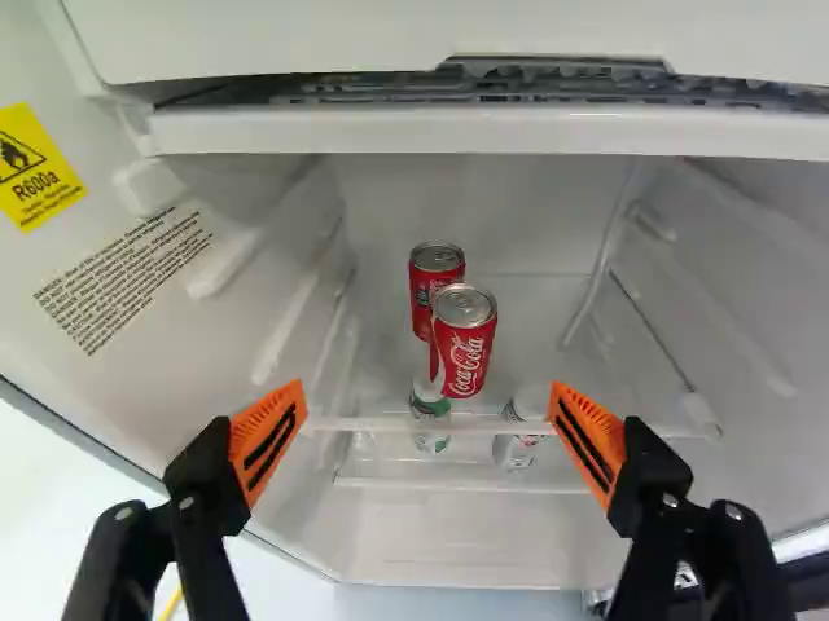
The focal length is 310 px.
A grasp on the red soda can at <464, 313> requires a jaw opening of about 50 mm.
